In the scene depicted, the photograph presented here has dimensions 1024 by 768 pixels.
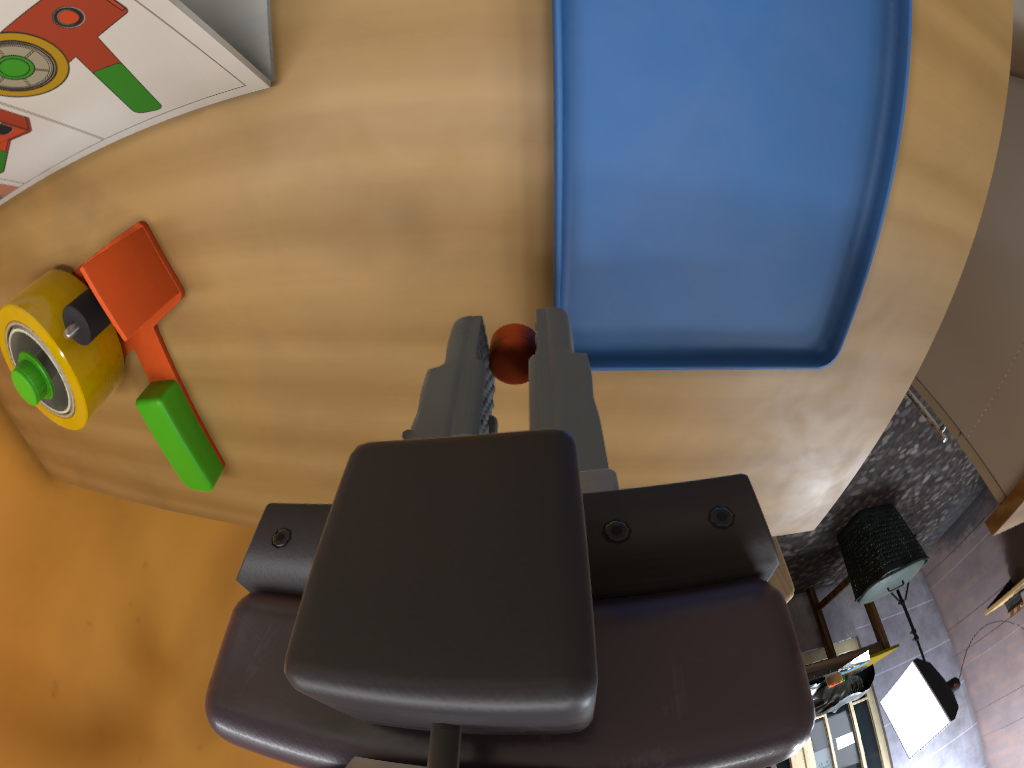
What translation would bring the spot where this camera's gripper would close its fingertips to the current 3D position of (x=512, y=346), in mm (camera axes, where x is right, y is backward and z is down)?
(-1, 12, 2)

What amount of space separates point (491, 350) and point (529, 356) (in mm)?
13

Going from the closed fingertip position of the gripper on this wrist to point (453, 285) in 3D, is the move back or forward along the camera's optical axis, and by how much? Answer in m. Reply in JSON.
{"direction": "forward", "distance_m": 0.050}

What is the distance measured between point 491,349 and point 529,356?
1.3 centimetres

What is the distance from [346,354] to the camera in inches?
9.19

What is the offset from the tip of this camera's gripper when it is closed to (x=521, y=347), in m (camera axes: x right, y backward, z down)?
(0.002, 0.012, 0.002)

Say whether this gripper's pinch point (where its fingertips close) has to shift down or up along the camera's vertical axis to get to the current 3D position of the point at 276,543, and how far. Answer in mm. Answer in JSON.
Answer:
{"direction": "down", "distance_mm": 44}

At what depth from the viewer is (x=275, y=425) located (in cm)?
27.0

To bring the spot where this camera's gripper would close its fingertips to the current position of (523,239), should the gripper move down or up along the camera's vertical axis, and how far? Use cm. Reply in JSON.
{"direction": "up", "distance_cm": 5.1}

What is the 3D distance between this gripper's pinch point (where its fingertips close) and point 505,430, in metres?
0.117

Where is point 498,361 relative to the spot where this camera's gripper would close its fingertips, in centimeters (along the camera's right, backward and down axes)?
(-0.5, 0.9, 0.6)

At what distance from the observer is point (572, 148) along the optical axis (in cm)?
16.3

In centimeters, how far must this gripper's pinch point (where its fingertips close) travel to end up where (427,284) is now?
7.3

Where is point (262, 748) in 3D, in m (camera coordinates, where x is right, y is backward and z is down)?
(-0.037, -0.043, 0.054)

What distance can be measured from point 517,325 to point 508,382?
2.0 cm

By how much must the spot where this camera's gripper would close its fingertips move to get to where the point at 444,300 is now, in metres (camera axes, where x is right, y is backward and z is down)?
(-0.034, -0.055, -0.027)

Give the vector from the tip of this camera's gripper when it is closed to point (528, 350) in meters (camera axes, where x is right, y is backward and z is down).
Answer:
(0.005, 0.011, 0.003)

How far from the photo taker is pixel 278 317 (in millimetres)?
218

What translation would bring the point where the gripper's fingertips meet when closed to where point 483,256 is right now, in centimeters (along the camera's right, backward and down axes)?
(-1.4, -4.1, -4.5)

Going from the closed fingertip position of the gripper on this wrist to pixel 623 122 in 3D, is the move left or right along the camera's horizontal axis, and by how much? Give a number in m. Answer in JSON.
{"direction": "right", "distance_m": 0.045}
